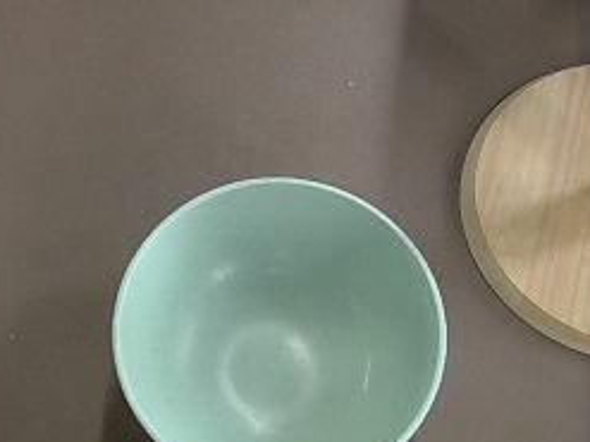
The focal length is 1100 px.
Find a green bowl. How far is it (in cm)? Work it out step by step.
Pixel: (280, 333)
Edge pixels: (113, 336), (445, 336)
Apparent size = 445 - 113 = 332 px
True size ≈ 13.3 cm
Depth = focal length * true size / apparent size = 1100 * 13.3 / 332 = 44.1 cm
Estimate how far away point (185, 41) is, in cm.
56.1
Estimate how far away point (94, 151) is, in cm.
53.8
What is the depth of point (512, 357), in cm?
49.8
